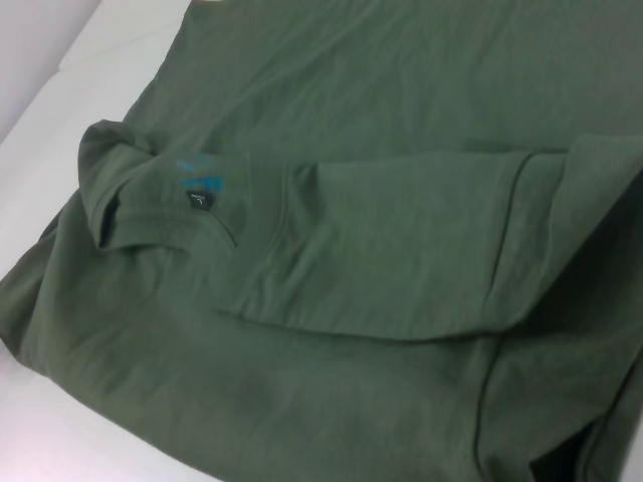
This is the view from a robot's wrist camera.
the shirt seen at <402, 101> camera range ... 358 millimeters
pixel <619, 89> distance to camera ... 268 millimeters
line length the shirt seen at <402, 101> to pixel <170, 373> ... 204 millimeters
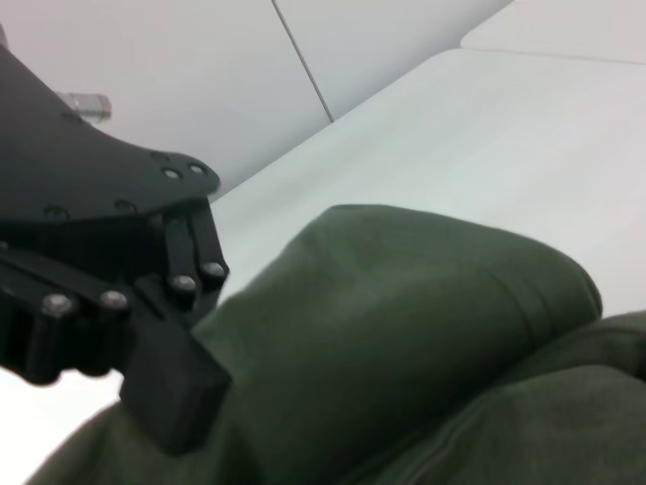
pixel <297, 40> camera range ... 682 millimeters
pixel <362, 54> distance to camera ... 715 millimeters
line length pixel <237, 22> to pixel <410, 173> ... 279 millimeters
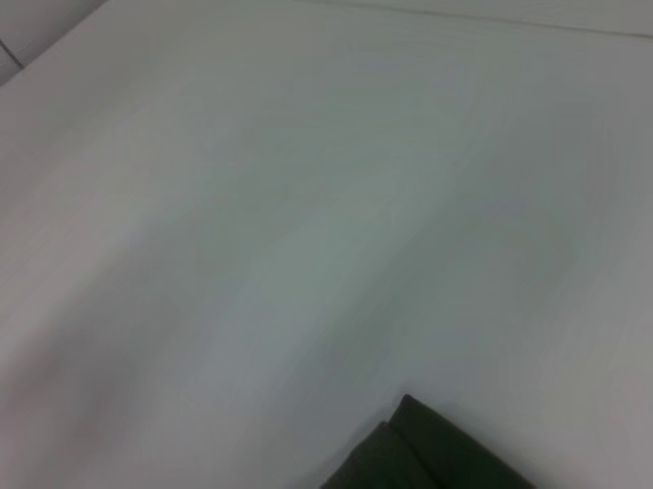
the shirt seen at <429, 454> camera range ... 233 millimeters
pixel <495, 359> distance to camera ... 252 millimeters
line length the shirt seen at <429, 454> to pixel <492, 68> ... 240 millimeters
